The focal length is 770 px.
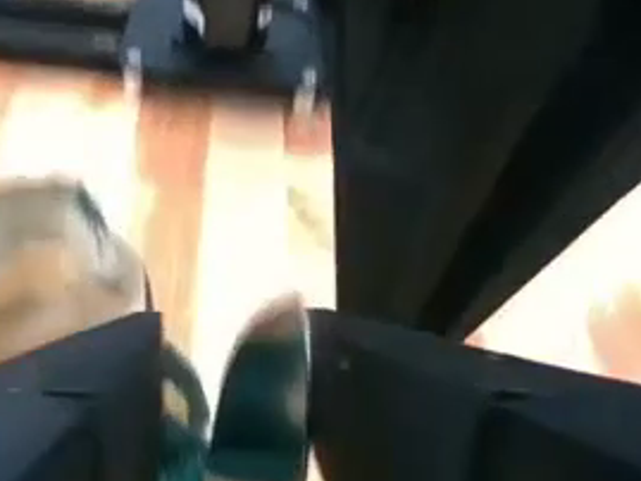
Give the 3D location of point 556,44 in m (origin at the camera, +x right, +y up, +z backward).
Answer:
(0.033, 0.029, -0.120)

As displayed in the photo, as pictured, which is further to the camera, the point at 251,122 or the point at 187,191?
the point at 251,122

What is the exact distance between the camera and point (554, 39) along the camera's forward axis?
11.9 centimetres

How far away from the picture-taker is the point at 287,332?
104 millimetres

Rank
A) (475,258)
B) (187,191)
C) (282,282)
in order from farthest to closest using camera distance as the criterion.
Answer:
1. (187,191)
2. (282,282)
3. (475,258)

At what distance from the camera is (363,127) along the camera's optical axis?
140 mm

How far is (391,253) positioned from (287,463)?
4.7cm

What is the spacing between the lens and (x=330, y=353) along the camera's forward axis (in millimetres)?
93

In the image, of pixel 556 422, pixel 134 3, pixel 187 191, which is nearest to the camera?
pixel 556 422

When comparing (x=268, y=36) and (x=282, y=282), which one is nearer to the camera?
(x=282, y=282)

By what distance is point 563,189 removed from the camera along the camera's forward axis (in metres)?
0.133

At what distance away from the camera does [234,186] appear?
41.8 cm

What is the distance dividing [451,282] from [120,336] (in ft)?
0.217

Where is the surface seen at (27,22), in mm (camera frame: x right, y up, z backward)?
(-195, 146, -485)

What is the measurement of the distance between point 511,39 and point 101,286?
108 millimetres

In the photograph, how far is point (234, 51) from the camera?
0.479 meters

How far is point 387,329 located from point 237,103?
0.402 m

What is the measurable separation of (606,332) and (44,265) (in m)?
0.291

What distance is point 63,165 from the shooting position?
0.401 metres

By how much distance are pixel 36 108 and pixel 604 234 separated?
1.065 ft

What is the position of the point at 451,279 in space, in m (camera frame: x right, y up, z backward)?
(0.021, -0.006, -0.136)

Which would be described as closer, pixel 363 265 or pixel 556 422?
pixel 556 422

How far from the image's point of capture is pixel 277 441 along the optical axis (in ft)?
0.331
